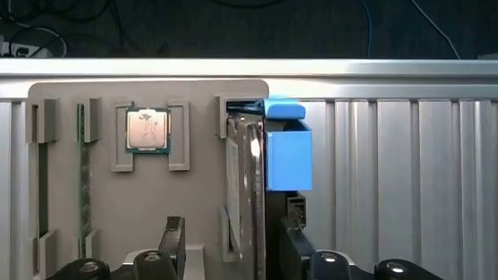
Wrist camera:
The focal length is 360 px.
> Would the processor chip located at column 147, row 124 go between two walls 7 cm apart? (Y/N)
Y
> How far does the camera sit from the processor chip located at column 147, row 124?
The depth is 29.1 cm.
